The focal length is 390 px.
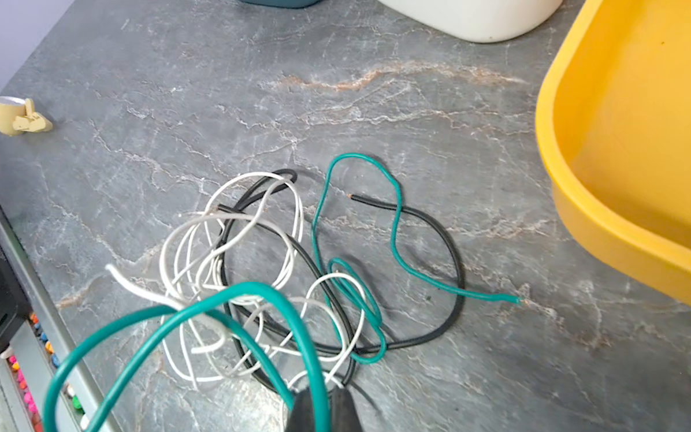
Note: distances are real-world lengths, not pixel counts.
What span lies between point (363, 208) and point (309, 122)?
80 millimetres

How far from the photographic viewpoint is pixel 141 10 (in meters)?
0.426

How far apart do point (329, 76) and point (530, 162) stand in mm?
149

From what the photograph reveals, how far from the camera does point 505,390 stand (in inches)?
7.17

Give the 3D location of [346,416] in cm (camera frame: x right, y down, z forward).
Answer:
(0.0, 3.9, 8.4)

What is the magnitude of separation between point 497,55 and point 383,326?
0.548 ft

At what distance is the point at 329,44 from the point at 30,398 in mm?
340

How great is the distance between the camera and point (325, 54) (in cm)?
29.3

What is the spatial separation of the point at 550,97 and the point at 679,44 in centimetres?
11.2

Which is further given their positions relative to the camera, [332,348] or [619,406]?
[332,348]

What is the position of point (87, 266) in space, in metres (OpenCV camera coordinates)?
(-0.211, 0.038, 0.306)

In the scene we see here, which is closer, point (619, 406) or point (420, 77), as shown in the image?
point (619, 406)

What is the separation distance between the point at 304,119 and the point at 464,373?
181 mm

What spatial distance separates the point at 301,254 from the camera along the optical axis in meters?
0.238

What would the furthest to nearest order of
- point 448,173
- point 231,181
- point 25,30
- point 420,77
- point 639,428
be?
point 25,30 → point 231,181 → point 420,77 → point 448,173 → point 639,428

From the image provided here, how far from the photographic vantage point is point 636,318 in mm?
175

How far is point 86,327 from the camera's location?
0.932 ft

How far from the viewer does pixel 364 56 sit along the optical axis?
27.9 centimetres

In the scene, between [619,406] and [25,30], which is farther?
[25,30]

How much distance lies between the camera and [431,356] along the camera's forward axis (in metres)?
0.197

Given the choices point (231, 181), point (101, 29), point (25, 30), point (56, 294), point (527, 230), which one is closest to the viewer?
point (527, 230)

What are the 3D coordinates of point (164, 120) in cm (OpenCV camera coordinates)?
(-16.4, -8.2, 33.7)

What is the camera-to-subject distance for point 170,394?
0.240 meters
